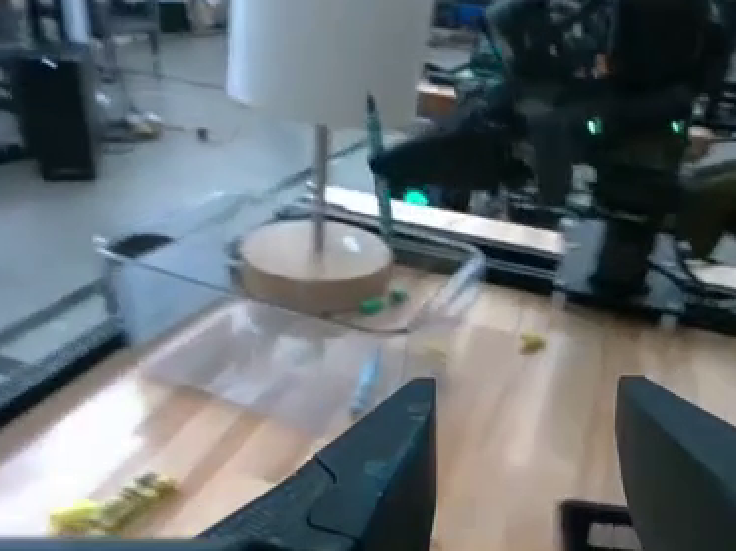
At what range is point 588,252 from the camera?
0.673 meters

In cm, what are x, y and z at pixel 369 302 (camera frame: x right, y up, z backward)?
(0.4, -2.5, -60.1)

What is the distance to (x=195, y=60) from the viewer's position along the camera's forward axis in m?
5.775

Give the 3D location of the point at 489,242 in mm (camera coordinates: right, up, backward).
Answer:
(140, 38, -729)

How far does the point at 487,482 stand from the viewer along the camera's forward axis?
402 mm

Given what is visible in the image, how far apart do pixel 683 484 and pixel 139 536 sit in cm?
35.2

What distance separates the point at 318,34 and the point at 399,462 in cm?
46.8

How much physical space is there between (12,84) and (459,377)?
3.442 metres

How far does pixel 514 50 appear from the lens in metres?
0.378

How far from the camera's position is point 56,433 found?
1.447 feet

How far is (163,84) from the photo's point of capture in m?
5.114

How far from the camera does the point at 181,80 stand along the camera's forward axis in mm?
5263

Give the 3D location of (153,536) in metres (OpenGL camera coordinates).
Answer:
(-0.114, -0.142, -0.365)

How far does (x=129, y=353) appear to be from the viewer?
522mm

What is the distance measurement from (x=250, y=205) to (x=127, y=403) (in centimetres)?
22.5

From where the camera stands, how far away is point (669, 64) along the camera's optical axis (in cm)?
36.9

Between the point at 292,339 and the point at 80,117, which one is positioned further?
the point at 80,117

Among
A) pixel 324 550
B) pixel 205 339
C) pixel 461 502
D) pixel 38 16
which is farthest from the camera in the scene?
pixel 38 16

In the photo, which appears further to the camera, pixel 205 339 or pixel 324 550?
pixel 205 339

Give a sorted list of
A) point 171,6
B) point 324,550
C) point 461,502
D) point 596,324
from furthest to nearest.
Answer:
point 171,6
point 596,324
point 461,502
point 324,550

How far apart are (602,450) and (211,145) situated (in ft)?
13.197

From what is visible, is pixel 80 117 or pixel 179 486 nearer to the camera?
pixel 179 486

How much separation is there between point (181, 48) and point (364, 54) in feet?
19.973
